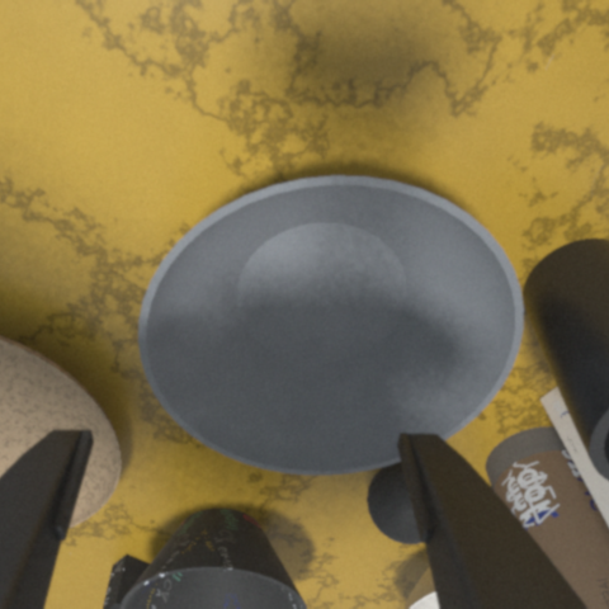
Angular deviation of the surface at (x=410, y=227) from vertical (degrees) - 46 deg
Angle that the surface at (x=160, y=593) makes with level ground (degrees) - 63 deg
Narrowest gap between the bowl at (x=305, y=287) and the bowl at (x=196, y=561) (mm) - 65 mm
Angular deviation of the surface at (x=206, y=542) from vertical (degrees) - 27 deg
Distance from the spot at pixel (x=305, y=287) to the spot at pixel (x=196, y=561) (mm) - 147 mm
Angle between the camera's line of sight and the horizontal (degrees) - 54 deg
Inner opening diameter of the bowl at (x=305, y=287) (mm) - 129 mm
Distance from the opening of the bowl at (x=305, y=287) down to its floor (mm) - 34 mm
